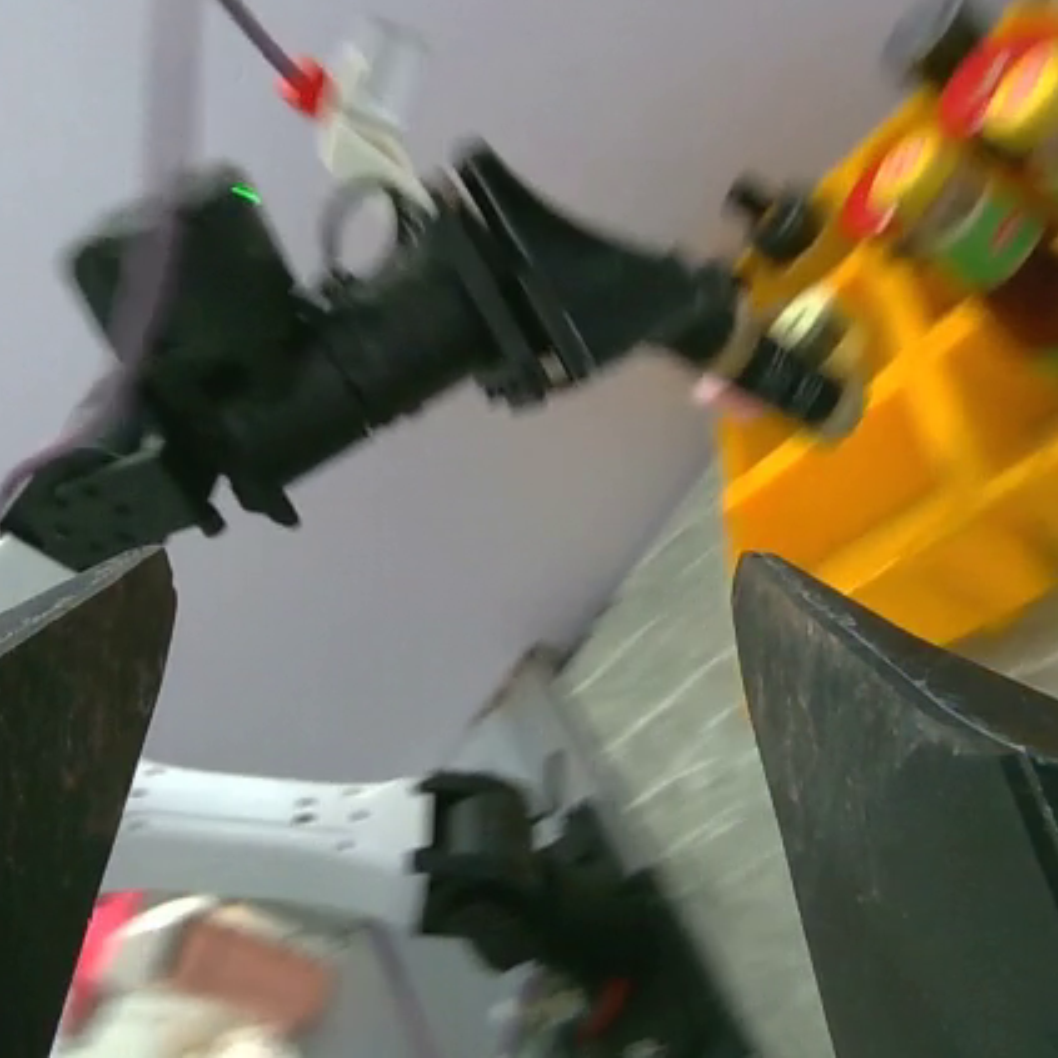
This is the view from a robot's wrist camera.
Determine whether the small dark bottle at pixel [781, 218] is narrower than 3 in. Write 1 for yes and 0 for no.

1

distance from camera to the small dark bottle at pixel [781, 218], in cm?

I'd say 65 cm.

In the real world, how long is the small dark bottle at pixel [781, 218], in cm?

close to 7 cm

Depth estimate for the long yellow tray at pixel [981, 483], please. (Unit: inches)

Maybe 17 in.

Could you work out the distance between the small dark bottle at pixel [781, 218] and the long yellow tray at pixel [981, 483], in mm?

~277 mm

